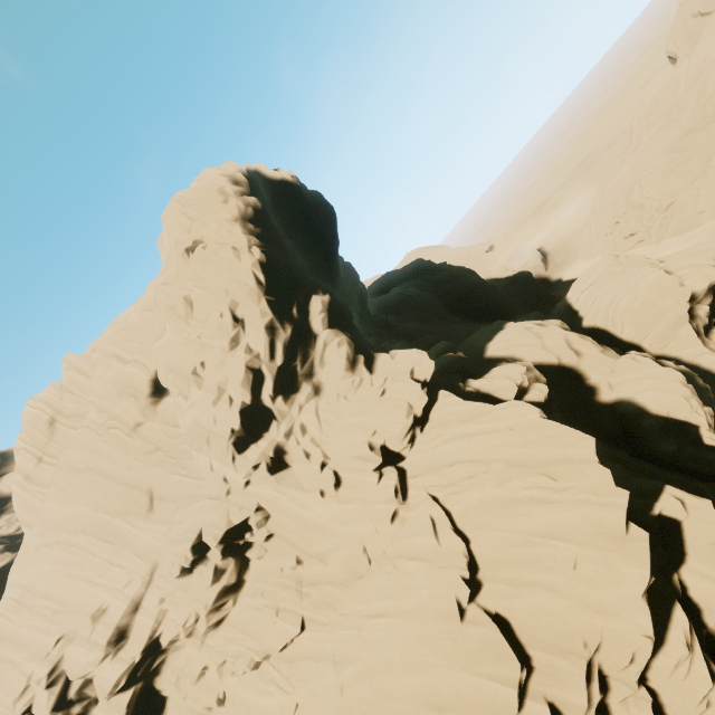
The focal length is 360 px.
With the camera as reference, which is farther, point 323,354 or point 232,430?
point 323,354

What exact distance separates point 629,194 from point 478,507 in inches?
2205

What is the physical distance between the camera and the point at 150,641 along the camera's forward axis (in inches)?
800

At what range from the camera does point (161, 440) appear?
2508 centimetres

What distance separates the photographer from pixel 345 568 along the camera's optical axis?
17.7 meters

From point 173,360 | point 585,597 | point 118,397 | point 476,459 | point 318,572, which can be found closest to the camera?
point 585,597

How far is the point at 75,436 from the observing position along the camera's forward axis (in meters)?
30.1

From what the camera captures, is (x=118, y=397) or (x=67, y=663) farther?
(x=118, y=397)

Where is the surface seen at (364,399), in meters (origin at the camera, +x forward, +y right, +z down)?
(20.48, 0.42, 2.40)

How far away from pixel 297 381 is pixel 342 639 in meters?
12.7

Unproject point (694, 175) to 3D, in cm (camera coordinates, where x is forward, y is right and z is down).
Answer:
(4522, 4260, -2296)

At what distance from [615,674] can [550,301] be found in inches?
2287

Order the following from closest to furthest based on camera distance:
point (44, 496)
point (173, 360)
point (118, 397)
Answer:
point (173, 360), point (118, 397), point (44, 496)

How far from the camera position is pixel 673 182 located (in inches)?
1831

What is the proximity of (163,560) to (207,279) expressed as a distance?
16.4m

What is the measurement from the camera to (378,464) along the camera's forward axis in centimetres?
1852

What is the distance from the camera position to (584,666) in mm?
11453

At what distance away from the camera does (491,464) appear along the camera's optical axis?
15852mm

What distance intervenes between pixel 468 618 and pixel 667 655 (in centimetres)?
629

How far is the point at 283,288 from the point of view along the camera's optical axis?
20.5 metres

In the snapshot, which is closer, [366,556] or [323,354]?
[366,556]

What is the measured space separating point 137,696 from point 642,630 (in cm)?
2605

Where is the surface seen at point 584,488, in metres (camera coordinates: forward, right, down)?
(13.41, 8.53, 4.92)
